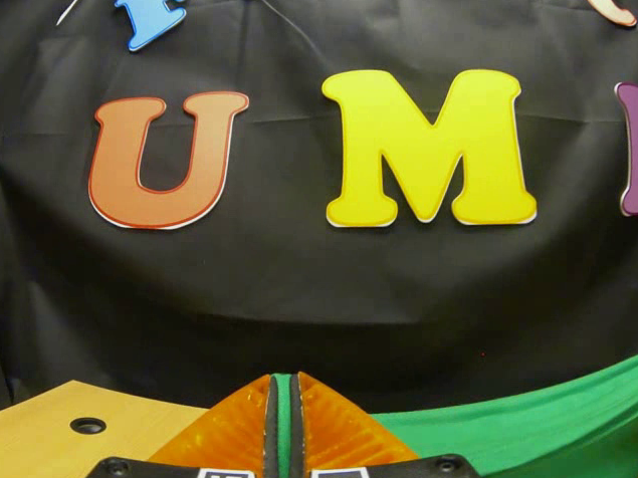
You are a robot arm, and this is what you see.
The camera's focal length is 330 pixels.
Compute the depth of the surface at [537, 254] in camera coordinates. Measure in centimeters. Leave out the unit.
40.4
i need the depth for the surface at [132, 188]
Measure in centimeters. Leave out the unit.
45.9
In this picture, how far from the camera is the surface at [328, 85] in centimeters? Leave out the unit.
45.9
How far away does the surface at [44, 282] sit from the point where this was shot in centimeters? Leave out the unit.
45.5
